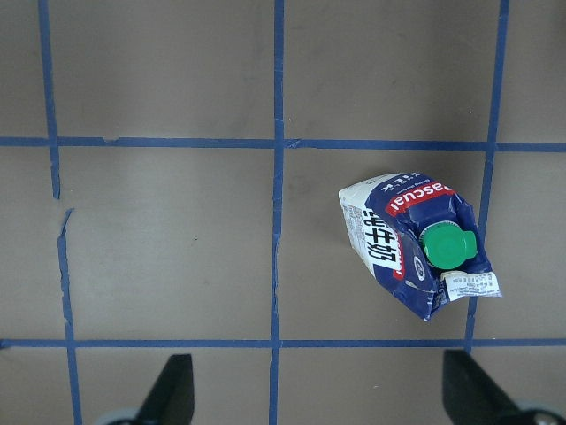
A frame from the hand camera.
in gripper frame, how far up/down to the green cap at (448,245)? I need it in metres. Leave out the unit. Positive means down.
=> -0.021
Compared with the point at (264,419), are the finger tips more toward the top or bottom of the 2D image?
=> top
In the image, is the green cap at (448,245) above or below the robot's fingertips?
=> above
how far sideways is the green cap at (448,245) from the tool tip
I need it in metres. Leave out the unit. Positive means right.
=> +0.100
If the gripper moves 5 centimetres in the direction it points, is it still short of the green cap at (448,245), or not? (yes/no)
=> yes
